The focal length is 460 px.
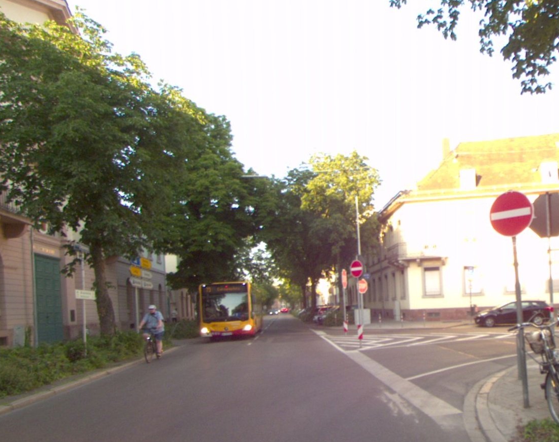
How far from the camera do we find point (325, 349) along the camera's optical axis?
16.3 metres

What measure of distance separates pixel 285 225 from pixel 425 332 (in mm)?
14491

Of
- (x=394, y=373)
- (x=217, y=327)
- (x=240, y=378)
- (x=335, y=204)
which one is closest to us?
(x=394, y=373)

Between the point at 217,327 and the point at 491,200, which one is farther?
the point at 491,200

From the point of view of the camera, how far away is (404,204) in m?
31.5

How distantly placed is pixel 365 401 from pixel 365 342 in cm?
1150

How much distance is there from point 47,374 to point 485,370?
1066 centimetres

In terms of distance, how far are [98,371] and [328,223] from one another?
19.2m

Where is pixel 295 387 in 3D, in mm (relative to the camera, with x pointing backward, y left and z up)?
(-9032, -337, -3320)

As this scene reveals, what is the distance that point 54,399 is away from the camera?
10540 millimetres

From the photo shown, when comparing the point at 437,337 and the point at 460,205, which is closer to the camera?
the point at 437,337

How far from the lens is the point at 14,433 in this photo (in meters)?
7.61

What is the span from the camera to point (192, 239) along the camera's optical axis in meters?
31.3

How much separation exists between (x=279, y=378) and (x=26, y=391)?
16.5ft

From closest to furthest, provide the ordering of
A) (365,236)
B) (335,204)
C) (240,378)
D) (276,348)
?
(240,378), (276,348), (365,236), (335,204)

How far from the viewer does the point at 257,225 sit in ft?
112

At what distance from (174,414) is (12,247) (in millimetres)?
17814

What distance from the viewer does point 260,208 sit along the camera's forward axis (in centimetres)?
3226

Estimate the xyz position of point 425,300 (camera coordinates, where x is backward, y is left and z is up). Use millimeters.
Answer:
(-29549, -9874, -5190)

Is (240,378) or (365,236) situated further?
(365,236)

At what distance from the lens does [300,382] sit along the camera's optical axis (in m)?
9.59

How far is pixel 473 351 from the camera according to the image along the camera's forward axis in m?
12.9

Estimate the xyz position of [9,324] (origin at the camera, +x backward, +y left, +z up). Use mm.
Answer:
(-21603, 10708, -4484)
